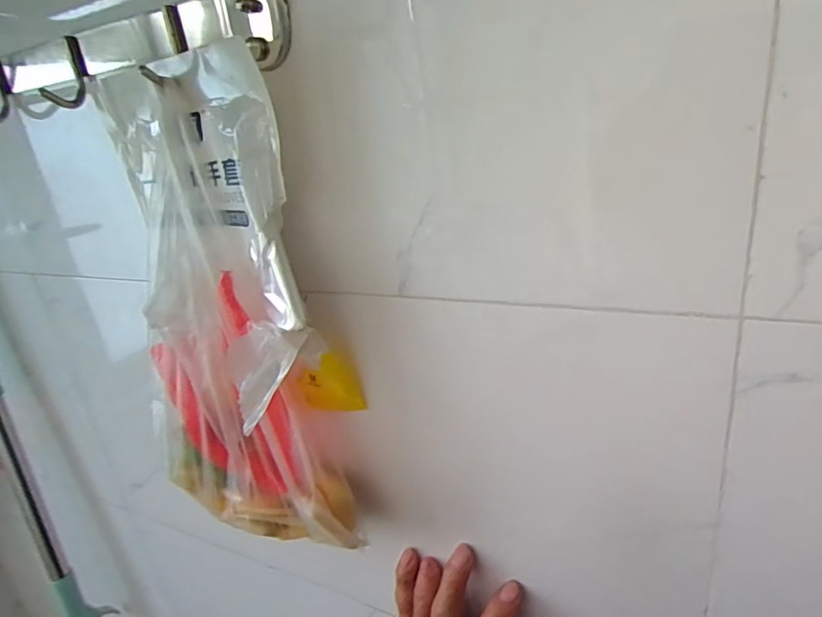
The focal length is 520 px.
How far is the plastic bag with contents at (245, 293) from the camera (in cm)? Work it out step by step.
Edge pixels: (174, 57), (277, 538)
True size ≈ 33.8 cm
Apparent size = sqrt((277 - 174)^2 + (538 - 57)^2) = 492 px
Distance from the camera = focal length * true size / apparent size = 520 * 33.8 / 492 = 35.7 cm
